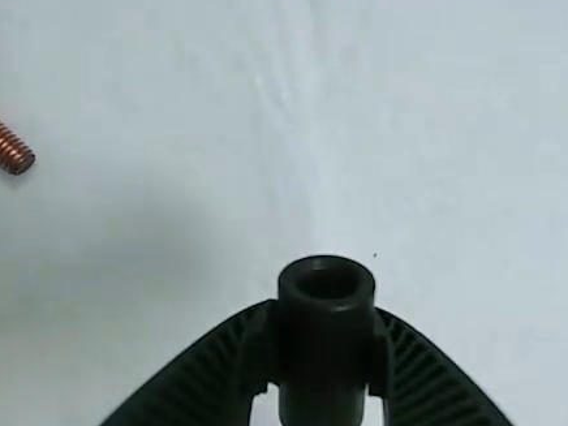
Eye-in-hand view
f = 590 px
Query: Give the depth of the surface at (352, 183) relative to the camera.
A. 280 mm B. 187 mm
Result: B. 187 mm
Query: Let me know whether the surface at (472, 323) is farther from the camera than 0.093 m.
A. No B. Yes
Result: B. Yes
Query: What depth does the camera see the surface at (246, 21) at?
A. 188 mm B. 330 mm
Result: A. 188 mm
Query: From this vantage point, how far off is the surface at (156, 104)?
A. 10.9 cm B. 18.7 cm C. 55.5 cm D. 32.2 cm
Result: B. 18.7 cm
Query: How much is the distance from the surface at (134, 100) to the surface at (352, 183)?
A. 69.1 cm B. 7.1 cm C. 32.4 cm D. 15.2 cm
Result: B. 7.1 cm
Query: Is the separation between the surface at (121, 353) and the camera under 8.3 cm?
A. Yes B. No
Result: B. No
